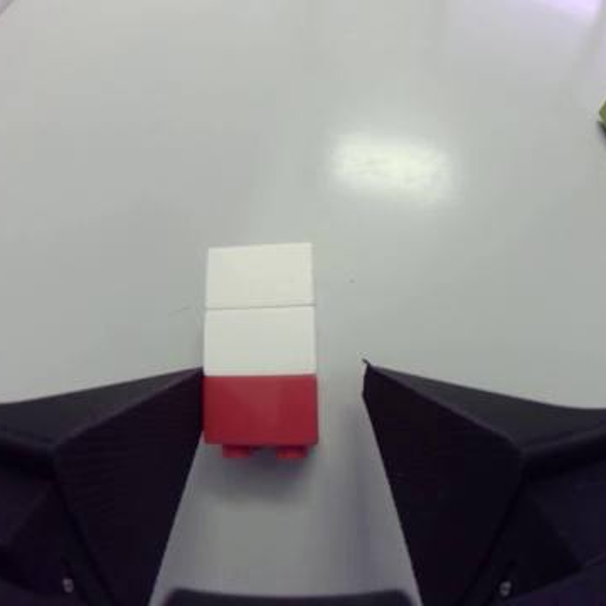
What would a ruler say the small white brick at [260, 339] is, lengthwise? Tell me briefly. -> close to 1.4 inches
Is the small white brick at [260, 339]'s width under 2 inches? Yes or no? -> Yes
